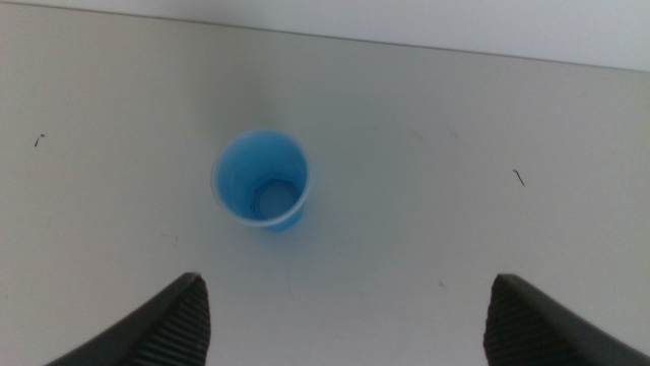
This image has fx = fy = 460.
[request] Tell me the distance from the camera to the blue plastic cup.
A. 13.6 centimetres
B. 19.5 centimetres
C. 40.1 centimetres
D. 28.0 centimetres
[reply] C. 40.1 centimetres
